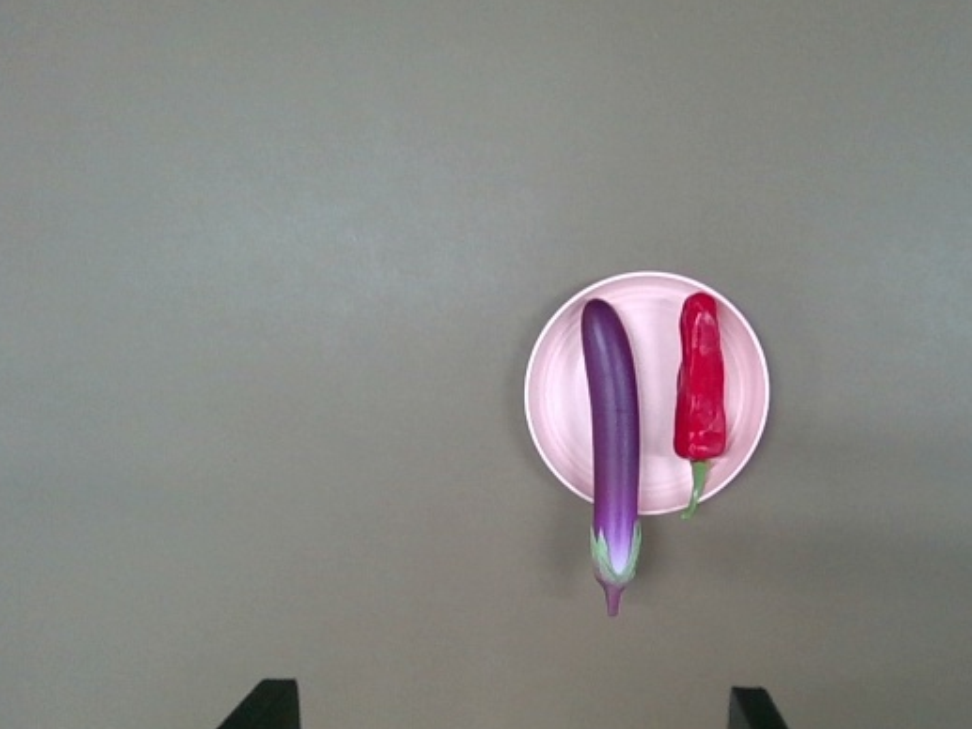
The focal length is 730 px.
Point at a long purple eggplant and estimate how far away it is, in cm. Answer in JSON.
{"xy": [606, 342], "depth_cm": 56.8}
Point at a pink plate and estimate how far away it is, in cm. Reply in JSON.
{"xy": [649, 299], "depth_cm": 59.7}
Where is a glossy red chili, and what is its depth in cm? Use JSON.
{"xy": [698, 440], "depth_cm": 57.4}
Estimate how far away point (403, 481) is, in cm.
64.1
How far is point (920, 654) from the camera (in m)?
0.64
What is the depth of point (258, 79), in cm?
59.0
